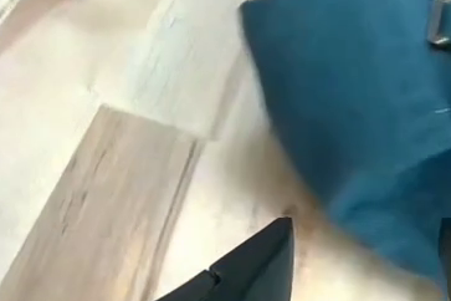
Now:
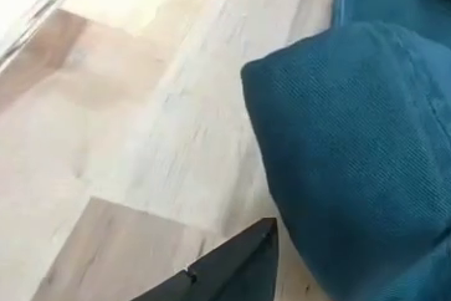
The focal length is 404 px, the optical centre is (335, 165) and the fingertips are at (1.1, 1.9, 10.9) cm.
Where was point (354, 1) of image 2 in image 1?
out of view
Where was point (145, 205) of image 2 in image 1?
[148, 112]
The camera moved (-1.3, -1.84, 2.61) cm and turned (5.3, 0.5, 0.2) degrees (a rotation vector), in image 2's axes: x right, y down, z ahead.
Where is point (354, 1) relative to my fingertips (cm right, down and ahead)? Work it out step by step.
In image 1: out of view, so can't triangulate
Estimated depth ≈ 14.6 cm
Right of the camera = (x - centre x) · depth / focal length = (354 - 335) · 14.6 / 404 = 0.7 cm
Down from the camera = (y - centre y) · depth / focal length = (1 - 165) · 14.6 / 404 = -5.9 cm
From the fingertips = (right, down, depth) - fingertips = (0.7, -5.9, 14.6) - (1.1, 1.9, 10.9) = (-0.4, -7.8, 3.7) cm
Would closing now pinch that exact spot? no
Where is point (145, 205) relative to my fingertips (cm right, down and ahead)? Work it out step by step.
In image 1: (148, 112)
Lens distortion: small
Without the rotation = (148, 112) rotated by (-5.3, -0.5, -0.2) degrees = (145, 150)
Shift in y = 150 - 205 = -55 px
Pixels from centre = 150 - 165 = -15 px
Depth = (focal length · move down - pixels from centre · move ahead) / shift = (404 · (-1.84) - (-15) · 2.61) / (-55) = (-743.36 - (-39.15)) / (-55) = -704.21 / (-55) = 12.8 cm
Right of the camera = (x - centre x) · depth / focal length = (145 - 335) · 12.8 / 404 = -6.0 cm
Down from the camera = (y - centre y) · depth / focal length = (205 - 165) · 12.8 / 404 = 1.3 cm
From the fingertips = (right, down, depth) - fingertips = (-6.0, 1.3, 12.8) - (1.1, 1.9, 10.9) = (-7.1, -0.6, 1.9) cm
Would closing now pinch that exact spot? no
